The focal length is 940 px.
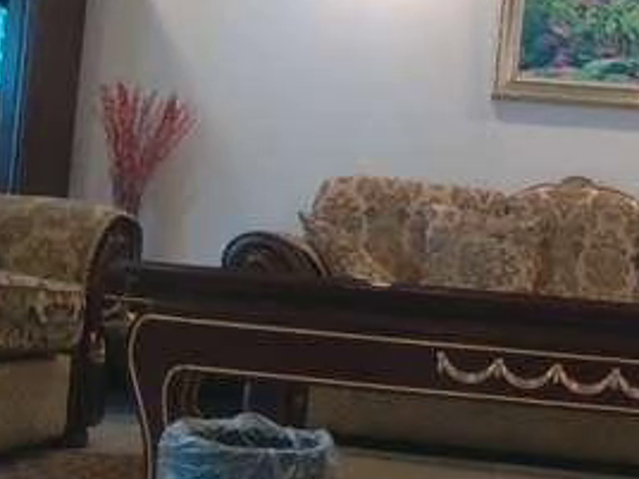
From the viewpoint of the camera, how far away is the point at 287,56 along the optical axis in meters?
4.121

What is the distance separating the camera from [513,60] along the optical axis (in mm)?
3890

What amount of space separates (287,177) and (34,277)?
5.975 ft

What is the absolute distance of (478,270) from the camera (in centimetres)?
333.1

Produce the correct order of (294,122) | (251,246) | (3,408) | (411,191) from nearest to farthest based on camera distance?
(3,408)
(251,246)
(411,191)
(294,122)

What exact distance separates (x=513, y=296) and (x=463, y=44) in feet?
7.982

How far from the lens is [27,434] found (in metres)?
2.389

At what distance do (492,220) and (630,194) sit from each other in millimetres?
692

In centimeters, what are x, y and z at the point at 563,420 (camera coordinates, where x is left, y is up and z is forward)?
(-74.5, -55.3, 276.5)

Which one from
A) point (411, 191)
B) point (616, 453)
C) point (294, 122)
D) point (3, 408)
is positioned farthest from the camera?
point (294, 122)

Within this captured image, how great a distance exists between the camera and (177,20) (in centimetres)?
424.7

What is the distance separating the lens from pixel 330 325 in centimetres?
182.4

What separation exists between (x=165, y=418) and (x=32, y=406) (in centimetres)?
65.4

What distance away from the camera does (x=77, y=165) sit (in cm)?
430.1

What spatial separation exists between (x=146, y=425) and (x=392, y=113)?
2.377 meters

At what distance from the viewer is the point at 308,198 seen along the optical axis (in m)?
4.042

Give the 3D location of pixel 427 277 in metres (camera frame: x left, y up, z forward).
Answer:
(-0.398, -0.138, 3.399)

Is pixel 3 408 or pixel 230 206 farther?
pixel 230 206

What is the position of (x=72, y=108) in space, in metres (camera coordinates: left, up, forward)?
(1.049, 0.562, 4.266)

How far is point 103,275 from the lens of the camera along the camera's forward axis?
2.642 metres

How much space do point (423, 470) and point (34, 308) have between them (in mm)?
1148

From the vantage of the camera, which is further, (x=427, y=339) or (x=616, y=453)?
(x=616, y=453)

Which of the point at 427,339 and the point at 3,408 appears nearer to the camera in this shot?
the point at 427,339
